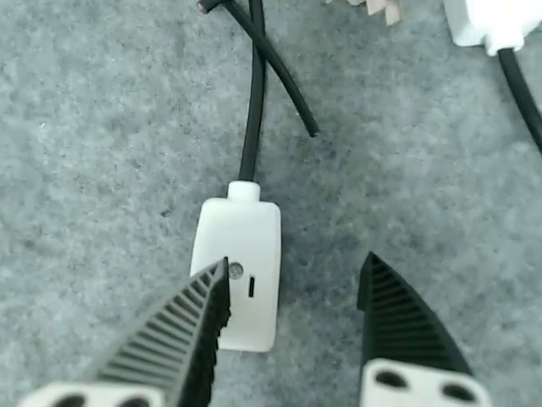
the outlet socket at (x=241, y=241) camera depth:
12.1 centimeters.
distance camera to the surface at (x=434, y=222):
13.3 centimeters.
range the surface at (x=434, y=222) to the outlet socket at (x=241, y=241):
6.7 centimeters.
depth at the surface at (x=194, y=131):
13.4 centimeters.
